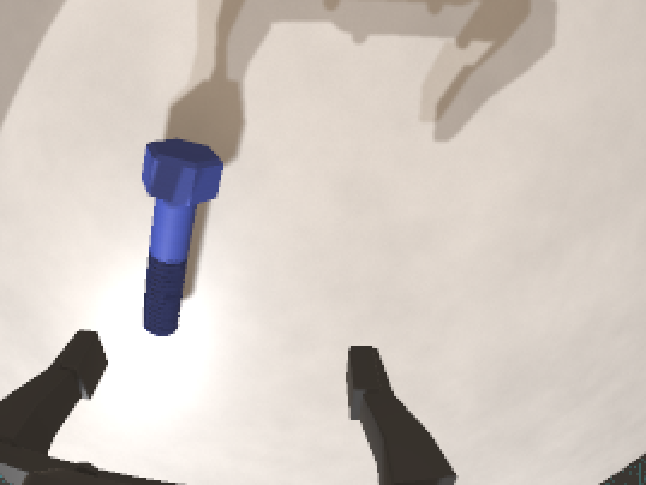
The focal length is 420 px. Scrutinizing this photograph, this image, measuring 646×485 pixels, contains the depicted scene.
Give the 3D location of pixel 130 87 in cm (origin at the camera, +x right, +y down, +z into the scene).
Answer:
(-7.1, -5.6, 13.7)

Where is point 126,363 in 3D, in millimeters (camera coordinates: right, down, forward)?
(-101, 66, 198)

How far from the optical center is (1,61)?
0.412 feet

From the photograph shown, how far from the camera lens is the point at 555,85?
5.67 inches

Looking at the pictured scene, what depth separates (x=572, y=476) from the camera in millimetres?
297

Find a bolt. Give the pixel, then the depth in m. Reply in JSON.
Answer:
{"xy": [171, 226], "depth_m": 0.141}

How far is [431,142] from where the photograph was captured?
15.3 centimetres

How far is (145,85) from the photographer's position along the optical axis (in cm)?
13.7

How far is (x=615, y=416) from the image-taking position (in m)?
0.26

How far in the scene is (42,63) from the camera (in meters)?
0.13

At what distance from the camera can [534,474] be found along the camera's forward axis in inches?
11.05
